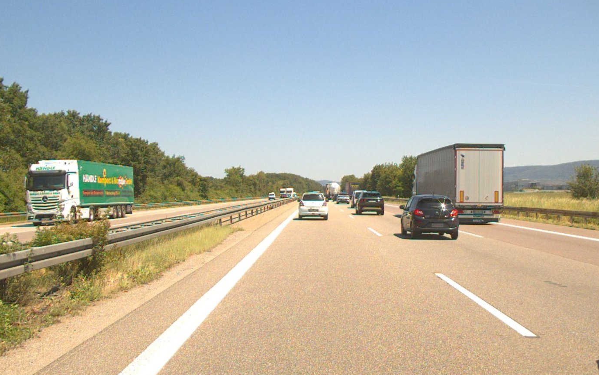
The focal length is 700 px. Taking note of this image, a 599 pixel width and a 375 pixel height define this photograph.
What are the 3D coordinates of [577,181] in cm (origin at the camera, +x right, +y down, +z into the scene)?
(2105, -42, 5211)

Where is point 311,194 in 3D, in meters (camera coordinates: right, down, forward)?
(0.68, 0.39, 38.75)

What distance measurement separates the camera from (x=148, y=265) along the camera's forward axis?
46.0 feet

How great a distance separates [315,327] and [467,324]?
180 centimetres

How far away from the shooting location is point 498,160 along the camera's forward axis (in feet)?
115

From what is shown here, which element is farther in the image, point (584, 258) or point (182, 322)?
point (584, 258)

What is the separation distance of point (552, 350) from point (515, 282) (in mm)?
5573

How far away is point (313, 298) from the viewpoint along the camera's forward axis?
33.7 ft

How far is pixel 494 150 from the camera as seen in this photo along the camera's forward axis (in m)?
34.9

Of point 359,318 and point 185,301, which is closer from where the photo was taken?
point 359,318

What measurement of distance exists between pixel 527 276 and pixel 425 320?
533 centimetres

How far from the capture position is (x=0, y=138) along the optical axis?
3143 inches

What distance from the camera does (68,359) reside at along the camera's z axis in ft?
21.3

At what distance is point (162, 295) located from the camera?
10.4 m

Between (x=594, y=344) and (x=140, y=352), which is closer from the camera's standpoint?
(x=140, y=352)

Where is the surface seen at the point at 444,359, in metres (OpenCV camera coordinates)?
(1.35, 1.53, 6.48)

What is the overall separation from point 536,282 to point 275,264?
17.9ft

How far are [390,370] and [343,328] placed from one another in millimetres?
2009

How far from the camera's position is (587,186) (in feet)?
168

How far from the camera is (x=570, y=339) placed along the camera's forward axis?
24.4 ft

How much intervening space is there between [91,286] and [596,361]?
23.4 feet

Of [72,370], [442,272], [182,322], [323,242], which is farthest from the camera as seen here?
[323,242]

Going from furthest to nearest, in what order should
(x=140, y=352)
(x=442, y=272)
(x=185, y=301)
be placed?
(x=442, y=272) → (x=185, y=301) → (x=140, y=352)
